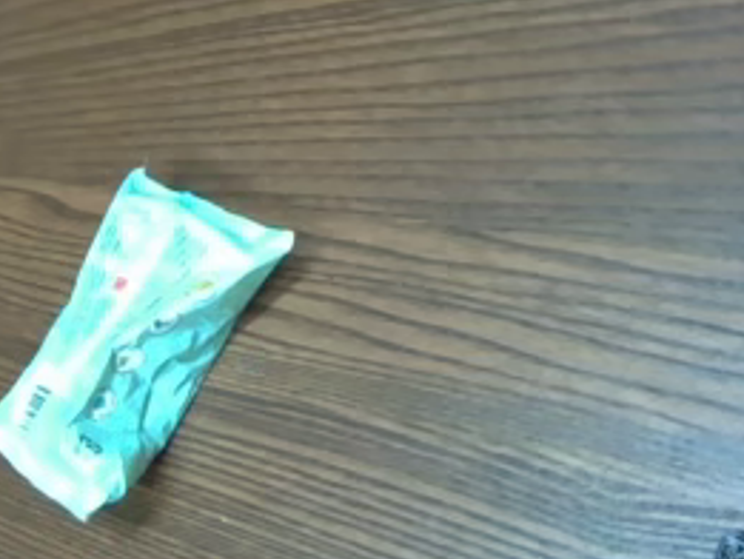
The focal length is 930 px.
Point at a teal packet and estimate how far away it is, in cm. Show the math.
Pixel: (181, 263)
Endpoints: (34, 486), (212, 207)
Size in the image = sqrt((212 - 34)**2 + (486 - 207)**2) = 331 px
Real size ~ 12.1 cm
Distance = focal length * real size / size in the image = 930 * 12.1 / 331 = 34.0 cm
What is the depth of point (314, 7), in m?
0.39
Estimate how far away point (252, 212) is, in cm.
36.5
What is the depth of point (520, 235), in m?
0.31
